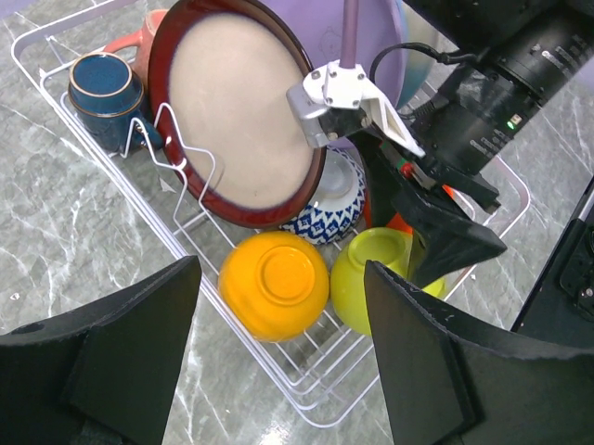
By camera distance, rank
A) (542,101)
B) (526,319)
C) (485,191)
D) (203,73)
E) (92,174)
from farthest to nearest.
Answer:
(526,319) → (92,174) → (203,73) → (485,191) → (542,101)

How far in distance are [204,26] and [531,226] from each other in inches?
18.65

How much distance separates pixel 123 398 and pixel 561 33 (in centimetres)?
25.4

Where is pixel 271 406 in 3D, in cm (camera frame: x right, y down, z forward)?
(-2.4, 18.2, 36.2)

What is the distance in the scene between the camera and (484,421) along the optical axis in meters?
0.06

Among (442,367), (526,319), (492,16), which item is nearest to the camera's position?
(442,367)

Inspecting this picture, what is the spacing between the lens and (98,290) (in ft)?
1.19

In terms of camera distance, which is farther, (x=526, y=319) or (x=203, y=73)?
(x=526, y=319)

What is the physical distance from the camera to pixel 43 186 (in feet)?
1.25

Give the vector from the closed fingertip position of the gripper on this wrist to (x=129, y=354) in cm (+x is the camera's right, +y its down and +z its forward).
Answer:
(-3.5, 1.4, -6.0)

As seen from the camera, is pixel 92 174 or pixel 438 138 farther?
pixel 92 174

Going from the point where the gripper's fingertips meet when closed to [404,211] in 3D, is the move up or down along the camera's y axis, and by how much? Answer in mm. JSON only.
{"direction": "up", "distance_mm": 25}

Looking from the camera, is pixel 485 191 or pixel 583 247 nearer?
pixel 485 191

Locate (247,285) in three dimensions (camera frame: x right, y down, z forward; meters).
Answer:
(-0.042, 0.053, 0.317)

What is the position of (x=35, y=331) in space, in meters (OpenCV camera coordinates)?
(-0.052, 0.021, 0.072)

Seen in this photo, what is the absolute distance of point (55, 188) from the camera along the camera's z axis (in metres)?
0.38

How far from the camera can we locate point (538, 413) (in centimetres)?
4.9

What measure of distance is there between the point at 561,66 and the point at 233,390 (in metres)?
0.36

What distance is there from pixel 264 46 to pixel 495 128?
0.570ft

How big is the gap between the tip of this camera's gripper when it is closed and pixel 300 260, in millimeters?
177

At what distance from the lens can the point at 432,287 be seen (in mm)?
320

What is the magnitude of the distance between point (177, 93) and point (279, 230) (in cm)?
16.5

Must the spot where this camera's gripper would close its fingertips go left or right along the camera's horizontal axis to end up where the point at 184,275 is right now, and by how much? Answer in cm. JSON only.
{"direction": "left", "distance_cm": 3.4}

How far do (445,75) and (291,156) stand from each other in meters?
0.37

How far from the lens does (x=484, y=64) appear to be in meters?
0.21

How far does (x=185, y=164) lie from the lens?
1.240 ft

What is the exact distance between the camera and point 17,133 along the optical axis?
0.39 metres
